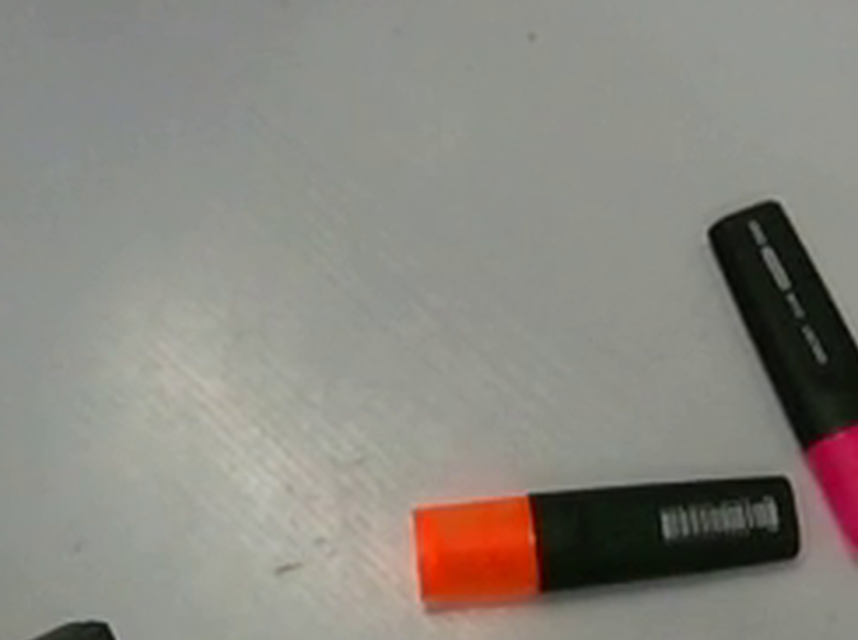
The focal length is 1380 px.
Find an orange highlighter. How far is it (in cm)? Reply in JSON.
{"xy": [625, 533], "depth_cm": 37.1}
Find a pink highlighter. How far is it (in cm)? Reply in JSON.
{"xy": [821, 375], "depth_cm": 38.4}
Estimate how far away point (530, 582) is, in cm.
36.9
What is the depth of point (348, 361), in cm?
39.5
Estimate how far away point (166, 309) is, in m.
0.396
